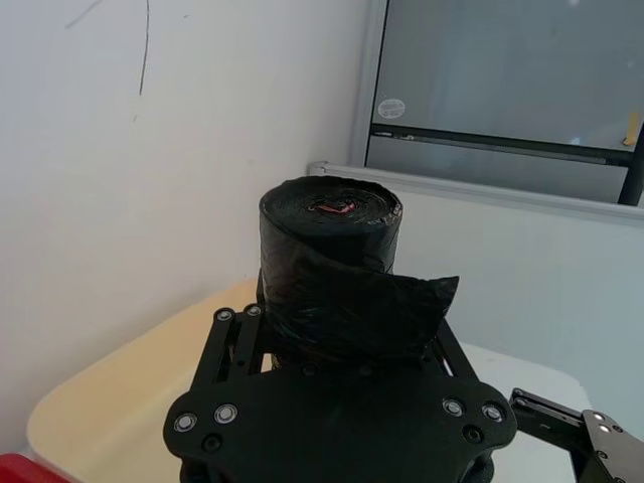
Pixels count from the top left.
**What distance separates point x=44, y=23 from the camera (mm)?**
roughly 297 mm

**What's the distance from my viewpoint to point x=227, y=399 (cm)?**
roughly 10.5 cm

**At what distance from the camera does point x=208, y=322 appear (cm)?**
roughly 47.5 cm

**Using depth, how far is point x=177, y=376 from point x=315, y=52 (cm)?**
roughly 58.1 cm

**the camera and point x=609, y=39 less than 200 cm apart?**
yes

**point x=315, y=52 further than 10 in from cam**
yes

